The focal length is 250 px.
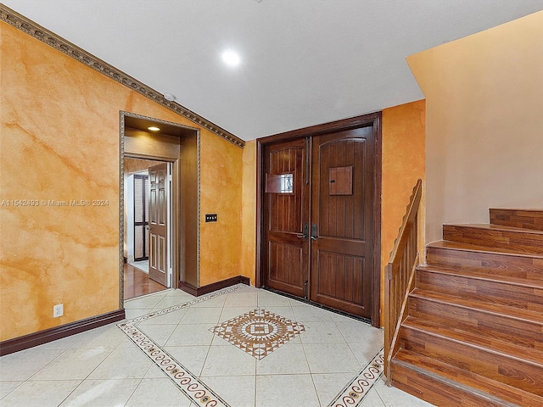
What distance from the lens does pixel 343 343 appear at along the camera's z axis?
8.12 ft

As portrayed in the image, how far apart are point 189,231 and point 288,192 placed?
1645mm

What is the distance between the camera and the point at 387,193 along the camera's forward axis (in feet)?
8.99

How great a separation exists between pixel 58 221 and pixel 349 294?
331 centimetres

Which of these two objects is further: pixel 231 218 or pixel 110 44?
pixel 231 218

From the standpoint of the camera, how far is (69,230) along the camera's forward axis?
259 centimetres

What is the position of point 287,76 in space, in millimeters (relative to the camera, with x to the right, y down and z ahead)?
(159, -1288, 2553)

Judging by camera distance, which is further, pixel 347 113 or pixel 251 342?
pixel 347 113

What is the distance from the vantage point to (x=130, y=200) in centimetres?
583

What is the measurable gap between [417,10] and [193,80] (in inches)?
86.1

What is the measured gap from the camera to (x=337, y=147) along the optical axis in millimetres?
3244

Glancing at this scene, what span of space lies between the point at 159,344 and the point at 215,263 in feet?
5.23

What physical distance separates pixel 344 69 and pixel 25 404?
3.53 m

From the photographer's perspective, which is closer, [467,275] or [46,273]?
[467,275]

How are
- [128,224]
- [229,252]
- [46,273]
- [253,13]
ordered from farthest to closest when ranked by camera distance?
[128,224], [229,252], [46,273], [253,13]

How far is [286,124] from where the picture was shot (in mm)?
3477

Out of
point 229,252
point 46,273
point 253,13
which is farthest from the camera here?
point 229,252

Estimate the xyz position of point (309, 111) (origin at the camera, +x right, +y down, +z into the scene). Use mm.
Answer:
(461, -1123, 3066)

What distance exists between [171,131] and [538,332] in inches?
168

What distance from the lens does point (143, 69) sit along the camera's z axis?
9.07 ft

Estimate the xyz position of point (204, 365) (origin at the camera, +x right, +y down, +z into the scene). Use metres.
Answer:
(-0.56, 1.37, 2.12)

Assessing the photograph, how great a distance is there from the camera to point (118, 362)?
216 centimetres

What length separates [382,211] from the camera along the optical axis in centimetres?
278
